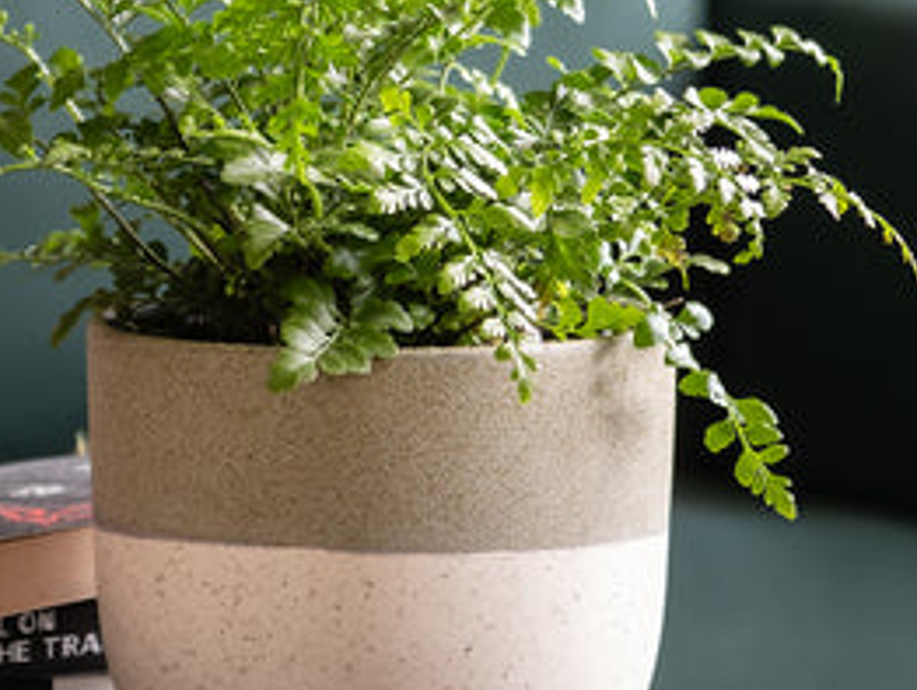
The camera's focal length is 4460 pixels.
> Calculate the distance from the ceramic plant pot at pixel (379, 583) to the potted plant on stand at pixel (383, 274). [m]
0.09 m
